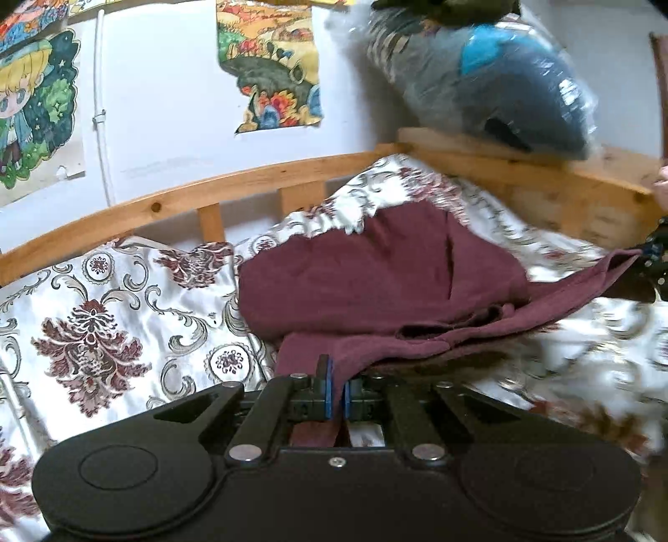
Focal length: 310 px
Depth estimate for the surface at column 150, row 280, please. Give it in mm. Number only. 477
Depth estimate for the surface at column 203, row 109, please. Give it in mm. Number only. 561
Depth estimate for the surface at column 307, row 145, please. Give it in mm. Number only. 739
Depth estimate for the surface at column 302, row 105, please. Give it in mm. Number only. 691
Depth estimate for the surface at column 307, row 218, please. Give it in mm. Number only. 663
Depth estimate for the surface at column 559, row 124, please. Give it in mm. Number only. 385
